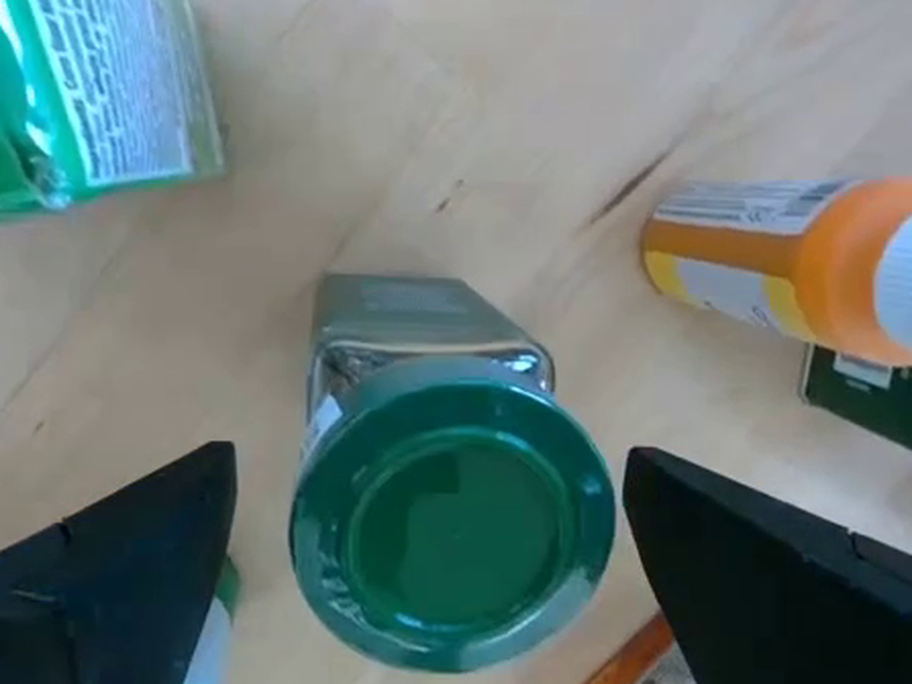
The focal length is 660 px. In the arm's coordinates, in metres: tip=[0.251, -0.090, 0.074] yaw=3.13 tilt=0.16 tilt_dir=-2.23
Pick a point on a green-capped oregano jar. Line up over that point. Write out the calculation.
Green-capped oregano jar: at (431, 411)
Where the gripper would land: (373, 358)
Gap right in the picture ≈ -0.003 m
Gap up in the picture ≈ 0.017 m, after correcting for the viewing angle (in raw pixels, the point is below the landing spot)
Picture right, in the arm's axes = (cos(yaw), sin(yaw)) = (cos(3.13), sin(3.13)) = (-1.000, 0.012)
Picture up, in the arm's axes = (-sin(yaw), cos(yaw)) = (-0.012, -1.000)
Move = gap right × picture right + gap up × picture up = -0.003 × (-1.000, 0.012) + 0.017 × (-0.012, -1.000) = (0.003, -0.017) m
New position = tip + move = (0.251, -0.090) + (0.003, -0.017) = (0.254, -0.107) m
Distance to move = √(0.003² + (-0.017)²) = 0.017 m
Lined up before moving (within 0.02 m)? 0.017 < 0.02, so yes
